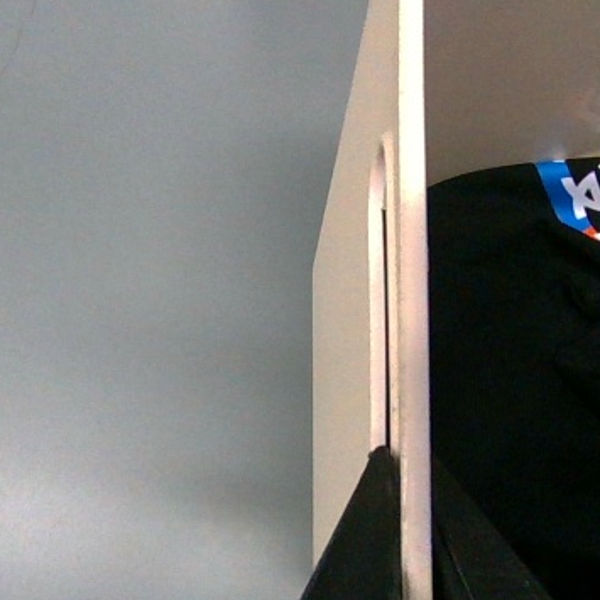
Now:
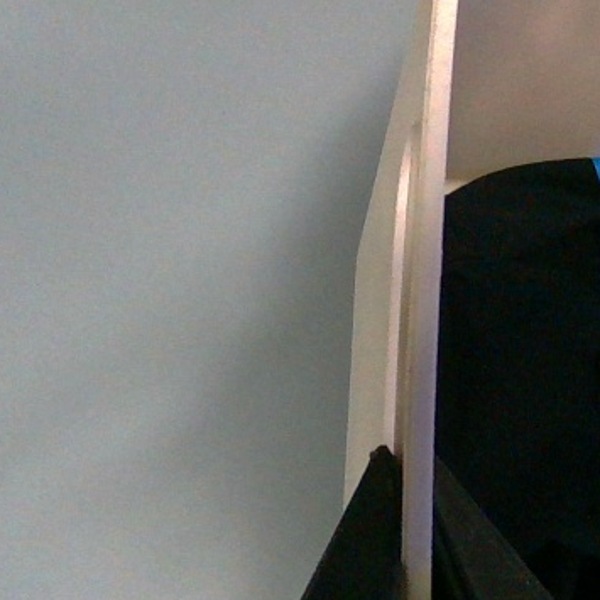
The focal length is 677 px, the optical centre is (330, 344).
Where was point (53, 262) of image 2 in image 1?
[3, 353]
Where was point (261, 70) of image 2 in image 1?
[180, 182]
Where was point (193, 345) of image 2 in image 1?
[126, 420]
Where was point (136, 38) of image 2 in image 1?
[73, 158]
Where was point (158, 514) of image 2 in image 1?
[97, 569]
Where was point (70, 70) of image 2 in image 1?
[16, 187]
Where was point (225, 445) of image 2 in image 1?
[155, 505]
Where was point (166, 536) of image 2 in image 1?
[105, 588]
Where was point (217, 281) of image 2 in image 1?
[146, 363]
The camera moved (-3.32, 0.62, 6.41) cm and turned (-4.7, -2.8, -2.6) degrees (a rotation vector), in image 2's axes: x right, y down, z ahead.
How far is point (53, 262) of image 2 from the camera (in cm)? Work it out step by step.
Match in image 1: (3, 353)
Lens distortion: small
Corrected for the turn = (3, 353) rotated by (4.7, 2.8, 2.6) degrees = (43, 284)
Parallax in y = 284 - 262 = 22 px
Pixels from centre = 284 - 344 = -60 px
Depth = (focal length · move down - pixels from centre · move ahead) / parallax = (677 · 0.62 - (-60) · 6.41) / 22 = (419.74 - (-384.6)) / 22 = 804.34 / 22 = 36.6 cm
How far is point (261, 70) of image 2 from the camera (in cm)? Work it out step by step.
Match in image 1: (180, 182)
Lens distortion: small
Corrected for the turn = (180, 182) rotated by (4.7, 2.8, 2.6) degrees = (220, 118)
Parallax in y = 118 - 70 = 48 px
Pixels from centre = 118 - 344 = -226 px
Depth = (focal length · move down - pixels from centre · move ahead) / parallax = (677 · 0.62 - (-226) · 6.41) / 48 = (419.74 - (-1448.66)) / 48 = 1868.4 / 48 = 38.9 cm
